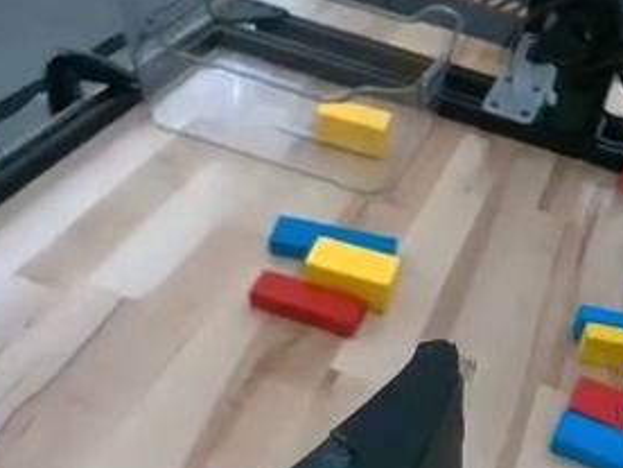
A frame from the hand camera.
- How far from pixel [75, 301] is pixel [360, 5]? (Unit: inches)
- They're about 19.6 inches apart.
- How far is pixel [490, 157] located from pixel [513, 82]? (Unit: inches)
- 4.4 inches or so.
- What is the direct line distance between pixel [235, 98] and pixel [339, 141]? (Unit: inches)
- I get 4.7 inches.
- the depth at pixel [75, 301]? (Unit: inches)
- Depth: 20.4 inches.
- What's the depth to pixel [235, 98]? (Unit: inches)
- The camera is 28.0 inches from pixel [235, 98].
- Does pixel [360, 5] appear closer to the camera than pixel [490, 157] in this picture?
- no
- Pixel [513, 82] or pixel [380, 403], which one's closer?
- Pixel [380, 403] is in front.
